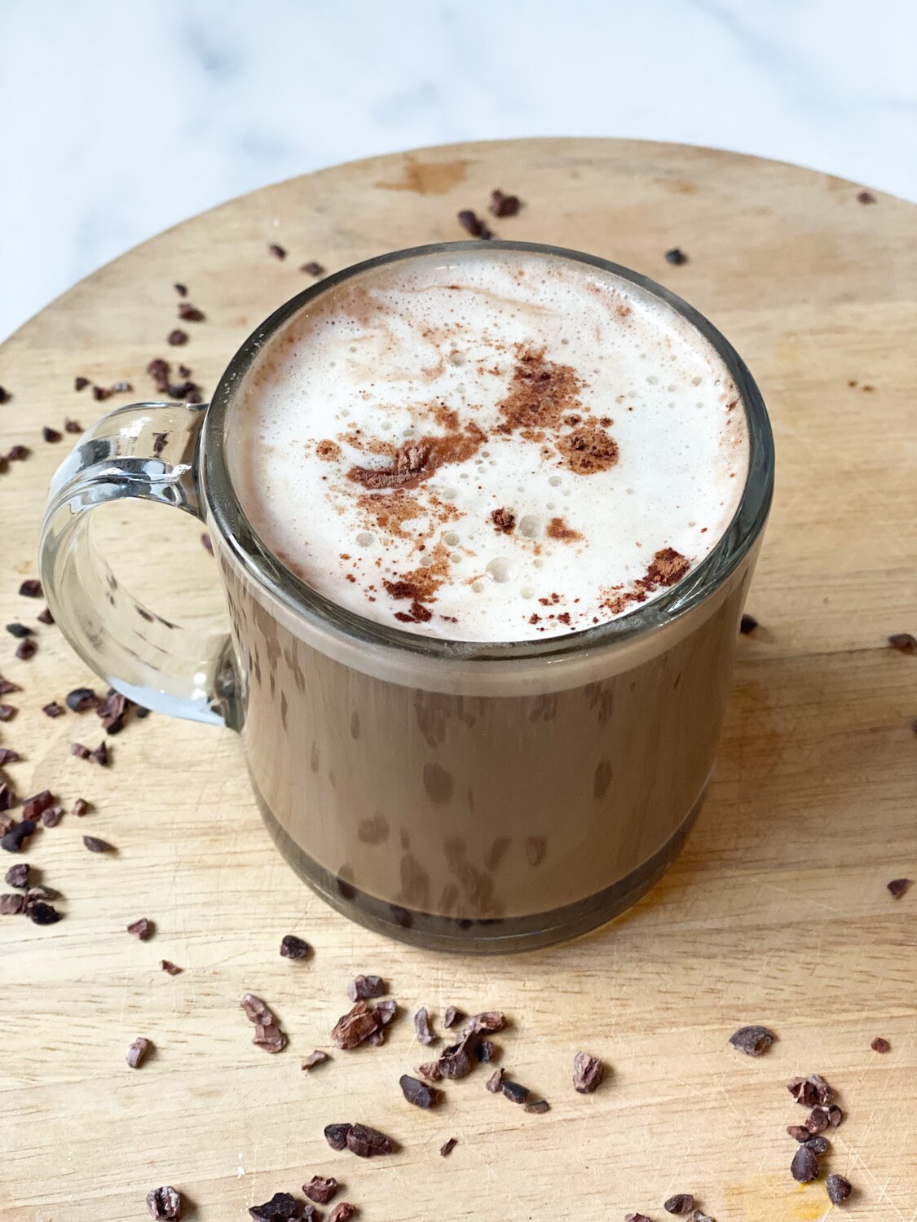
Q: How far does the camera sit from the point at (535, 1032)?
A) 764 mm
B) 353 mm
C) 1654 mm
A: B
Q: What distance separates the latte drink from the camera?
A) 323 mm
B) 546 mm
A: A
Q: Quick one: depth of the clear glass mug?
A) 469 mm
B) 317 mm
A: B
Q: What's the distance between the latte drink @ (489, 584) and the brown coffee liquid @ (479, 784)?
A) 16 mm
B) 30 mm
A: B
